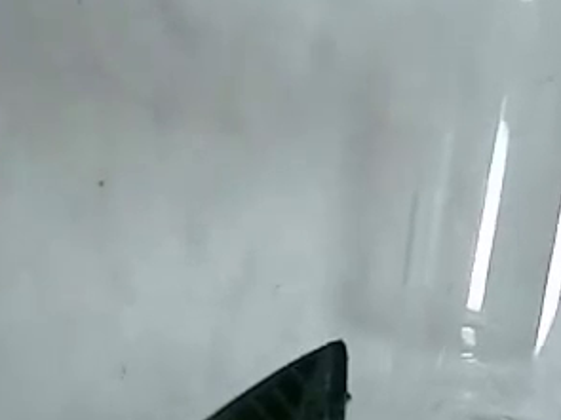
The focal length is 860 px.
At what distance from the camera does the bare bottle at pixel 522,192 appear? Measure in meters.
0.180 m

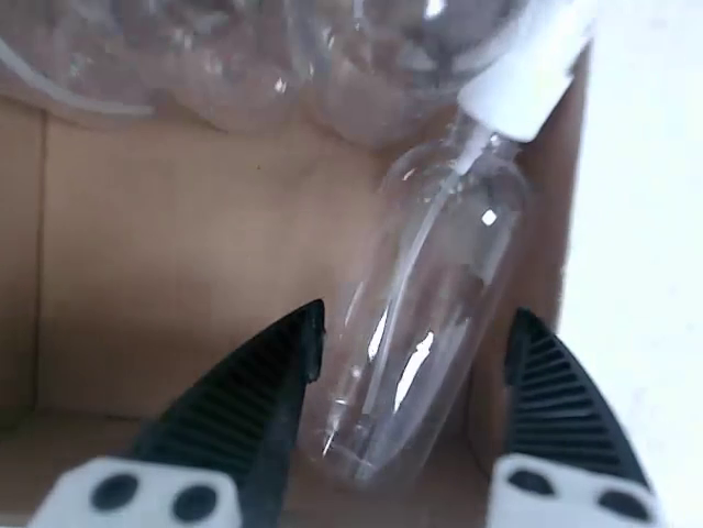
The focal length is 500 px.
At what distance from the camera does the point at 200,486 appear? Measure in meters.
0.075 m

